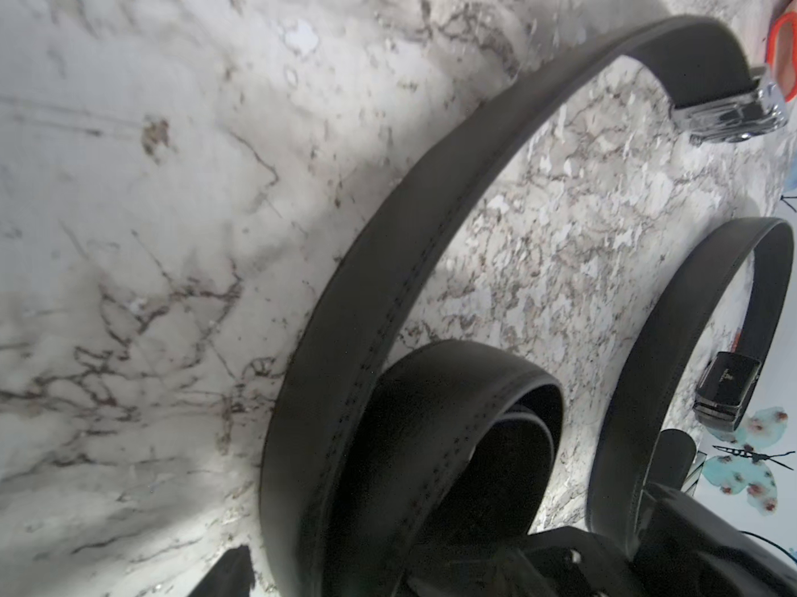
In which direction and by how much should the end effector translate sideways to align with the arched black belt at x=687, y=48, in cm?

Right 15.0 cm.

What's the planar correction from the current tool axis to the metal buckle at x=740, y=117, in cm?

Right 21.8 cm; up 10.0 cm.

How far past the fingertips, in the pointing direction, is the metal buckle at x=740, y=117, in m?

Approximately 0.191 m.

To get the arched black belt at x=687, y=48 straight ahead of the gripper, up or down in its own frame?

Up.

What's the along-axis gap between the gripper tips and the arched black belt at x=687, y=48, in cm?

Approximately 15.5 cm.

